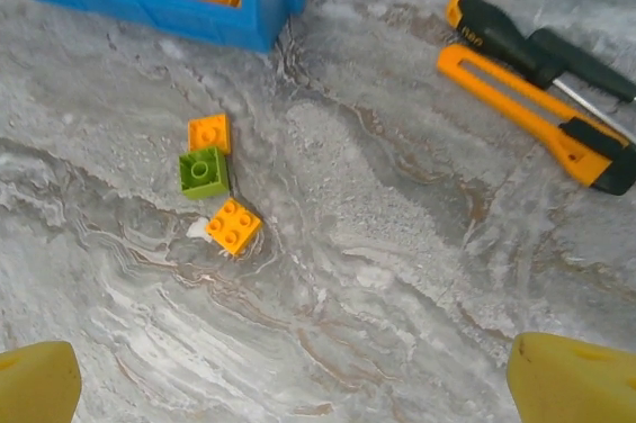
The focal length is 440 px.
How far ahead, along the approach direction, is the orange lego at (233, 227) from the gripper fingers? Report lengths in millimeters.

208 mm

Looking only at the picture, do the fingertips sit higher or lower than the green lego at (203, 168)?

lower

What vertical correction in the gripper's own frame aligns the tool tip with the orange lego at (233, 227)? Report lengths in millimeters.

88 mm down

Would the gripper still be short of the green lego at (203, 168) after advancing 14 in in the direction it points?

no

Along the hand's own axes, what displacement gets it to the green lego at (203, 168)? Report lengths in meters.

0.065 m to the left / 0.054 m down / 0.241 m forward

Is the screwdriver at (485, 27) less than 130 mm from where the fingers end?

no

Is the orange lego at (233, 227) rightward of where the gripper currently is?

no

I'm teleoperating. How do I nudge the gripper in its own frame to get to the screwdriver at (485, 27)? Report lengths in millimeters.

142 mm to the right / 45 mm up / 264 mm forward

